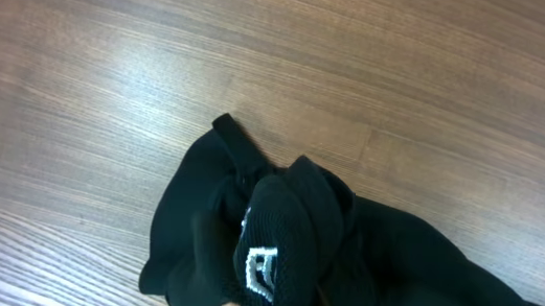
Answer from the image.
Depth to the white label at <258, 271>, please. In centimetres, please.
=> 8.5 centimetres.
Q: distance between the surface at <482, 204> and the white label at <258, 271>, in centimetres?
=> 37.7 centimetres.
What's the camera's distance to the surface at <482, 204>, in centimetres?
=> 37.1 centimetres.
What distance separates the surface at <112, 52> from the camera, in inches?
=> 14.8 inches.
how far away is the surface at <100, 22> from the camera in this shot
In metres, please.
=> 0.377 metres.
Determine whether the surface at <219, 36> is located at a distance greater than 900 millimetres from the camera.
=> Nope.
